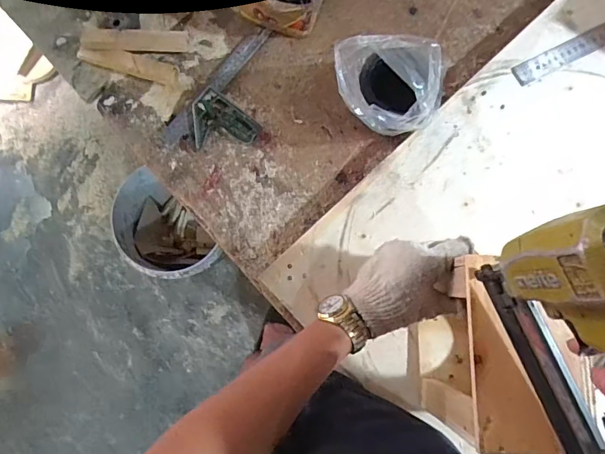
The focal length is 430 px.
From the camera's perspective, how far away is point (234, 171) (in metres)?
0.609

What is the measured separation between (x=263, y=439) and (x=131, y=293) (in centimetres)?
104.3

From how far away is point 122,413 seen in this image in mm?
1268

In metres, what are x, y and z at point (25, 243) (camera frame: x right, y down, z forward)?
(-0.852, 0.051, 1.252)

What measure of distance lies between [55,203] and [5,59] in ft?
1.534

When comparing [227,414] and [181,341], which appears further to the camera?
[181,341]

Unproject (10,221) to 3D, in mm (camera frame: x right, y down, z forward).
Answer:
(-906, -18, 1254)

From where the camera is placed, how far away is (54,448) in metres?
1.221

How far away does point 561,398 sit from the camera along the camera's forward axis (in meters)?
0.361

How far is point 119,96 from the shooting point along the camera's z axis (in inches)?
24.01

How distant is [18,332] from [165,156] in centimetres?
99.5

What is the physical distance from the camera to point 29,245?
1254 mm

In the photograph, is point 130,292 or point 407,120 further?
point 130,292

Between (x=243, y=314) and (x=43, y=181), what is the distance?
752 millimetres

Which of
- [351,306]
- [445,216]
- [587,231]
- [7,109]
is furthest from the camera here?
[7,109]

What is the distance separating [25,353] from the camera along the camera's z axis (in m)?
1.218

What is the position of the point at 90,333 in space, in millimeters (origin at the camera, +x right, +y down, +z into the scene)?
(-644, 324, 1250)

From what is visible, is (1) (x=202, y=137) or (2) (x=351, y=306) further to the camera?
(1) (x=202, y=137)

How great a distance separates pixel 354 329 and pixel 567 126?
0.426 metres

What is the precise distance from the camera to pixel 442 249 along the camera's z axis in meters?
0.447

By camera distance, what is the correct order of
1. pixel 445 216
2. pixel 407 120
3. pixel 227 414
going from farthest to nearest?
pixel 445 216 → pixel 407 120 → pixel 227 414

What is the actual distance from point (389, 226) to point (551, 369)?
0.856 ft

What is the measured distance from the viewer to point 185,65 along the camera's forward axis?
62.2cm
